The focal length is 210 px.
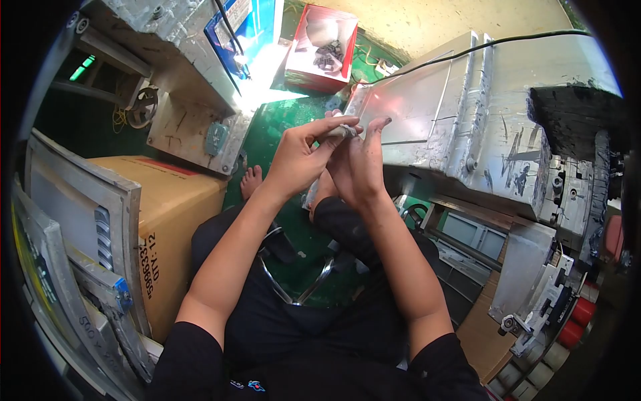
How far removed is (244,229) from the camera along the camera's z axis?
26.6 centimetres

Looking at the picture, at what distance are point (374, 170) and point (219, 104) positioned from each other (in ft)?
2.001

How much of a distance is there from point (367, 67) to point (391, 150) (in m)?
0.668

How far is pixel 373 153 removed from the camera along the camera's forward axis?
0.800 feet

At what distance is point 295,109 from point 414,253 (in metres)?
0.741

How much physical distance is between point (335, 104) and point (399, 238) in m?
0.743

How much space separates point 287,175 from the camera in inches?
10.13

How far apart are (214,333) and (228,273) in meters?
0.099

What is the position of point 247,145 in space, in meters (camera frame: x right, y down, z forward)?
(-0.318, -0.241, 0.786)

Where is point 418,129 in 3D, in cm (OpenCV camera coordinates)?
(18.0, -14.2, 34.4)

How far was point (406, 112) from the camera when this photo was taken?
2.306 feet

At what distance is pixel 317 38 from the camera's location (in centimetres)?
63.9

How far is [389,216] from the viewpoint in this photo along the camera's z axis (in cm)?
27.3

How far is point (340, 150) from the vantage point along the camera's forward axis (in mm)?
294

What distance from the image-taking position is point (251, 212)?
0.267 metres

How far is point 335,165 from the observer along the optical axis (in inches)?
12.20

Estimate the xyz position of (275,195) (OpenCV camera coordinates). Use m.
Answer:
(-0.064, -0.011, 0.264)
